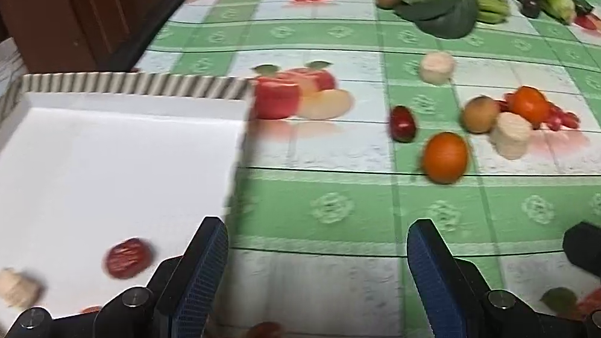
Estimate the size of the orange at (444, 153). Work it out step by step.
Actual size ≈ 3.2 cm
Endpoints: (444, 131), (444, 183)
Size in the image = 183 - 131 = 52 px
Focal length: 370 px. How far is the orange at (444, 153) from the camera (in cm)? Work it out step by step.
Distance = focal length · actual size / size in the image = 370 · 3.2 / 52 = 22.8 cm
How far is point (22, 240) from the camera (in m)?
0.184
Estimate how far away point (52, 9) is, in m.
1.101
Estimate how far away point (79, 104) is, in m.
0.265
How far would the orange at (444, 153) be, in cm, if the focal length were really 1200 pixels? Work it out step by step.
Distance = focal length · actual size / size in the image = 1200 · 3.2 / 52 = 73.8 cm
